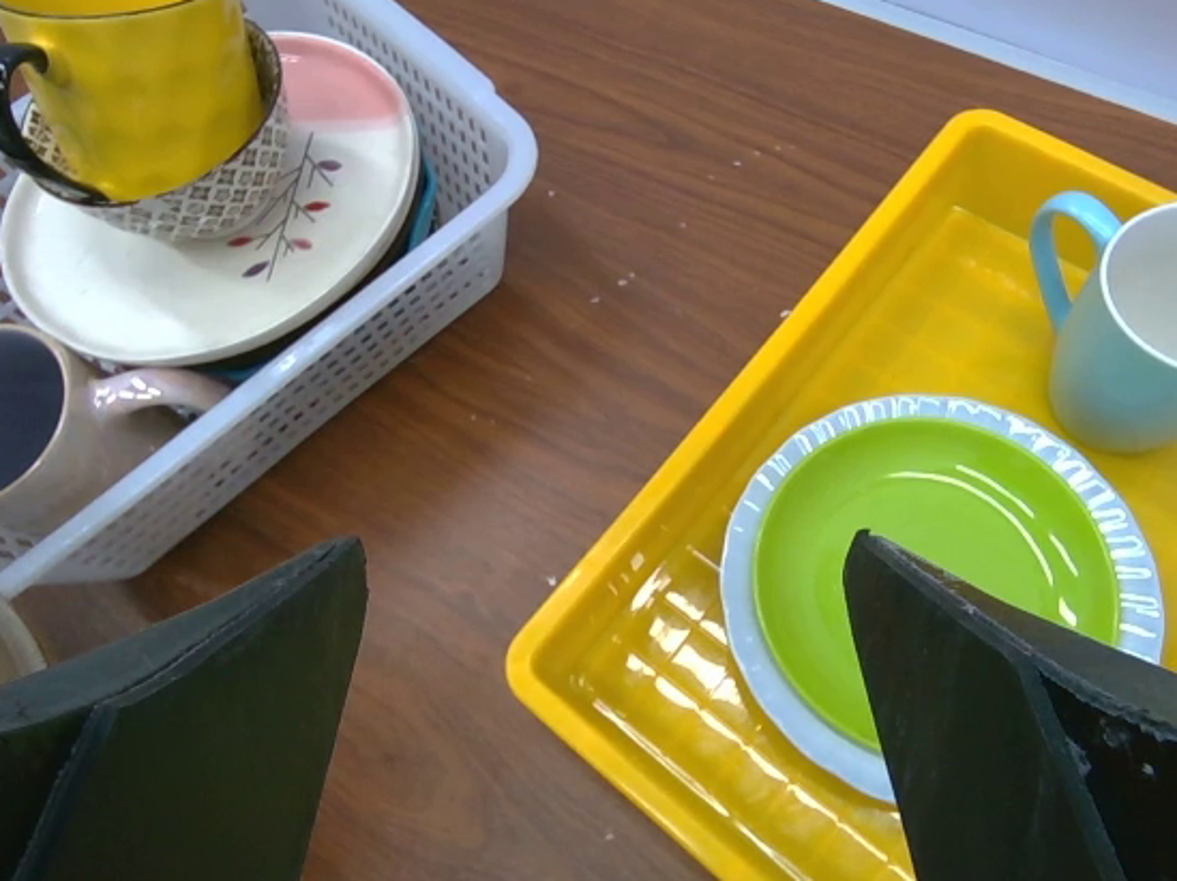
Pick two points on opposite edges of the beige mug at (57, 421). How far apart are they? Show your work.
Actual size ≈ 8.0 cm
Edge pixels: (27, 533), (75, 357)
Size in the image = √((75 - 27)² + (533 - 357)²) = 182 px
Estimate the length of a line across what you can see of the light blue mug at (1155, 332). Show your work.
Actual size ≈ 10.5 cm
Edge pixels: (1155, 208), (1155, 446)
Size in the image = 446 - 208 = 238 px
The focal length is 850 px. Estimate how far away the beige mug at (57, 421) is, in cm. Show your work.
Distance = focal length · actual size / size in the image = 850 · 8.0 / 182 = 37.4 cm
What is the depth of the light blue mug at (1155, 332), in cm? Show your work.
Distance = focal length · actual size / size in the image = 850 · 10.5 / 238 = 37.5 cm
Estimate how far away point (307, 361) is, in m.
0.37
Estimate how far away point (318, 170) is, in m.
0.41
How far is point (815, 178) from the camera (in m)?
0.50
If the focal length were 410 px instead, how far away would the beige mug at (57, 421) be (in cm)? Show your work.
Distance = focal length · actual size / size in the image = 410 · 8.0 / 182 = 18.0 cm
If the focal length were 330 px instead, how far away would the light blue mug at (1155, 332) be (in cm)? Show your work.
Distance = focal length · actual size / size in the image = 330 · 10.5 / 238 = 14.6 cm
